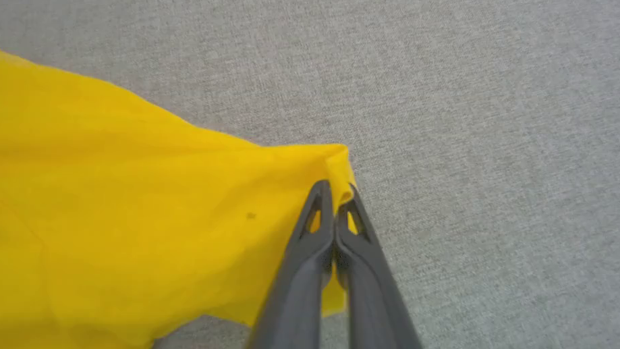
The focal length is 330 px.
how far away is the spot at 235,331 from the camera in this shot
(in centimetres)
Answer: 13.2 cm
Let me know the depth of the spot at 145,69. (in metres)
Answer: 0.162 m
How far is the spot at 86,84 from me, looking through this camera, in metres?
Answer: 0.151 m
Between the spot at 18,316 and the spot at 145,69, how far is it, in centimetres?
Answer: 11.5 cm
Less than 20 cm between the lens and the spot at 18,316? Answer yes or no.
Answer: yes
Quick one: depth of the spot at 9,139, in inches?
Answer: 5.6 in
